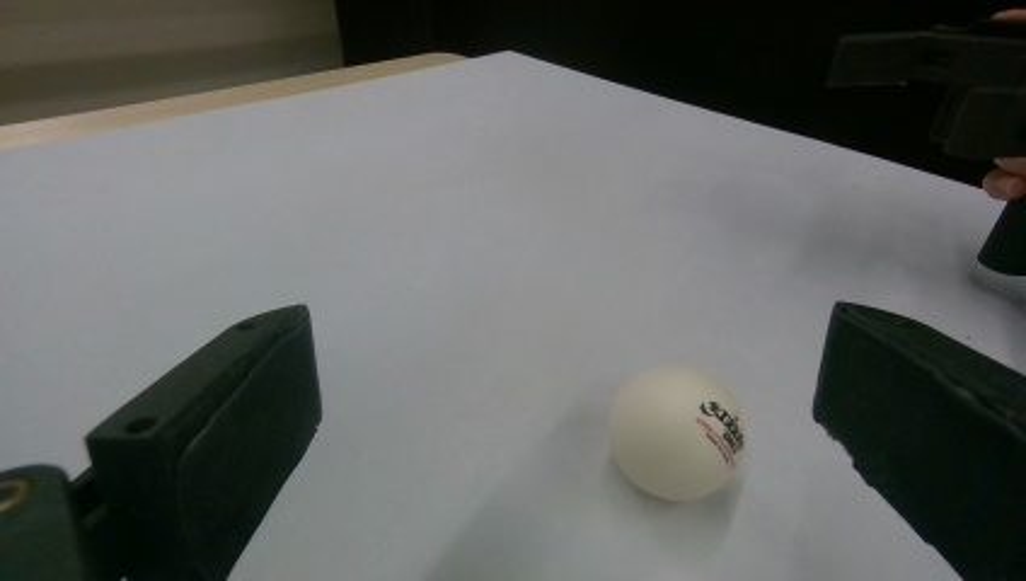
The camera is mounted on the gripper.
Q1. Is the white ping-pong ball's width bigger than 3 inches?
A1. No

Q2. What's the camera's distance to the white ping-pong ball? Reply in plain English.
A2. Around 5.7 inches.

